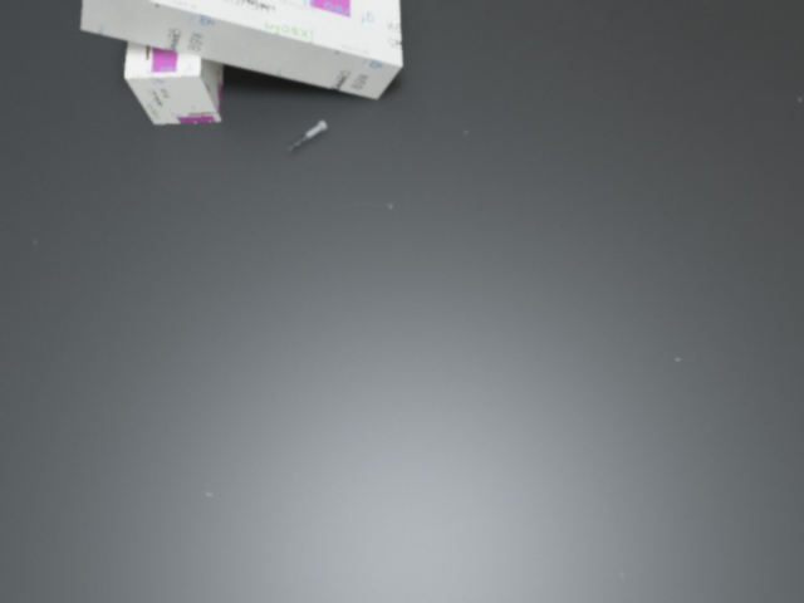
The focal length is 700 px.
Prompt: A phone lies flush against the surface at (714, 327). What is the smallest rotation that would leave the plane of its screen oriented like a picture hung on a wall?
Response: 90 degrees

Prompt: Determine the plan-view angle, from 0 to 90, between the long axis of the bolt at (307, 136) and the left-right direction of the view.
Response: 38 degrees

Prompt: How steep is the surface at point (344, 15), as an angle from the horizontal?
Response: 26 degrees

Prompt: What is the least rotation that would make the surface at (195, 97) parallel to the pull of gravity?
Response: 0 degrees

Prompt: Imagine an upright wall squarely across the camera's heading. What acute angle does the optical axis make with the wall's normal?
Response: 73 degrees

